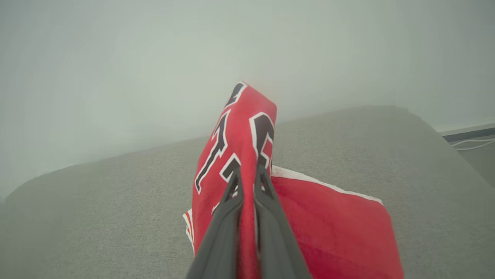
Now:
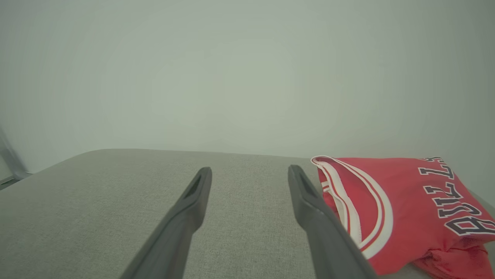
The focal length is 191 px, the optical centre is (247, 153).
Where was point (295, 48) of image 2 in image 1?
out of view
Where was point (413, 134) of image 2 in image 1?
[394, 67]
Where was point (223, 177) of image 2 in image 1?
[141, 213]
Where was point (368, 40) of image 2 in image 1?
out of view
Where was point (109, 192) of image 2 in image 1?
[36, 257]
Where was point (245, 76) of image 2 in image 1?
[153, 51]
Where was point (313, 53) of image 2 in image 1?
out of view
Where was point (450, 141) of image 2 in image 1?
[448, 64]
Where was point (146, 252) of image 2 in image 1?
on the gripper
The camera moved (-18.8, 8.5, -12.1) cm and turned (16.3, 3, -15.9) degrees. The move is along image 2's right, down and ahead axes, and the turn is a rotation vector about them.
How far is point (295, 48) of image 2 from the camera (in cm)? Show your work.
Match in image 1: out of view, so can't triangulate
Estimated depth: about 56.2 cm
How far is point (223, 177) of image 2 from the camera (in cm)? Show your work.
Match in image 1: (141, 213)
Lens distortion: small
Corrected for the turn = (141, 213) rotated by (-16.3, -3, 15.9) degrees = (91, 243)
Shift in x = 91 - 223 = -132 px
Pixels from centre = 91 - 247 = -156 px
Depth = (focal length * move right - pixels from centre * move ahead) / shift = (191 * (-18.8) - (-156) * (-12.1)) / (-132) = (-3590.8 - 1887.6) / (-132) = -5478.4 / (-132) = 41.5 cm
